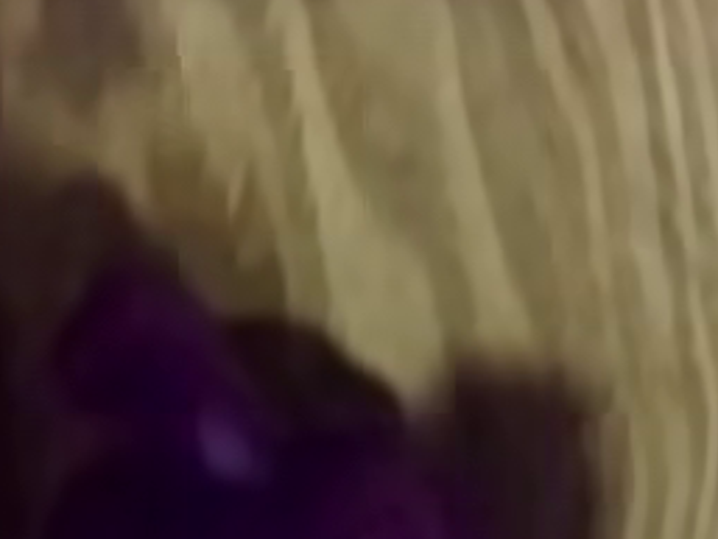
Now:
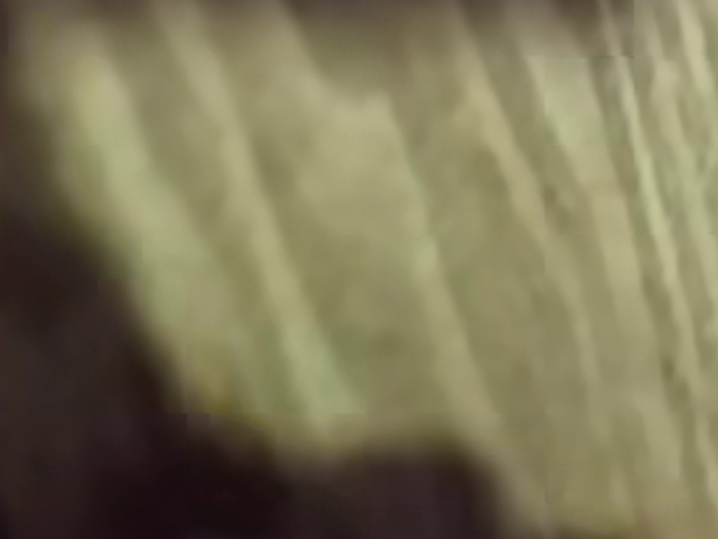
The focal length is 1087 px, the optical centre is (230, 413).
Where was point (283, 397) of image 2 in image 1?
[298, 207]
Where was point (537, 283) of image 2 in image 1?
[550, 124]
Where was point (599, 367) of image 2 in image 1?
[601, 213]
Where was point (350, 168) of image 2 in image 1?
out of view
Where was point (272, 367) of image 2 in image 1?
[291, 176]
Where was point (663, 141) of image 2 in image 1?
[676, 7]
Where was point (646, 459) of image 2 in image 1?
[640, 311]
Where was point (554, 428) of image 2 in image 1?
[555, 268]
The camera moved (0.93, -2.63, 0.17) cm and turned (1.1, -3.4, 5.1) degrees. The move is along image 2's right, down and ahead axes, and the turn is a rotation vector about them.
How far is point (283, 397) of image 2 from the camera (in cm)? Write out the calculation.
Same point in image 1: (298, 207)
Lens distortion: small
Corrected for the turn = (298, 207) rotated by (-1.1, 3.4, -5.1) degrees = (345, 219)
Parallax in y = 219 - 397 = -178 px
Pixels from centre = 219 - 413 = -194 px
Depth = (focal length · move down - pixels from centre · move ahead) / parallax = (1087 · (-2.63) - (-194) · 0.17) / (-178) = (-2858.81 - (-32.98)) / (-178) = -2825.83 / (-178) = 15.9 cm
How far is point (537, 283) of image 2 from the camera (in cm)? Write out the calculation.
Same point in image 1: (550, 124)
Lens distortion: too large to triangulate
Estimated depth ≈ 15.0 cm
